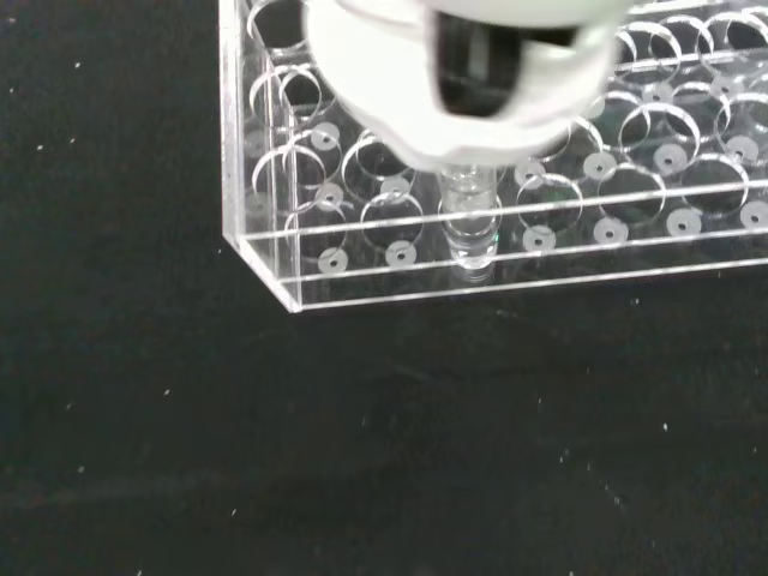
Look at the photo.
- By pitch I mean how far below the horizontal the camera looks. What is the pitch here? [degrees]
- ~72°
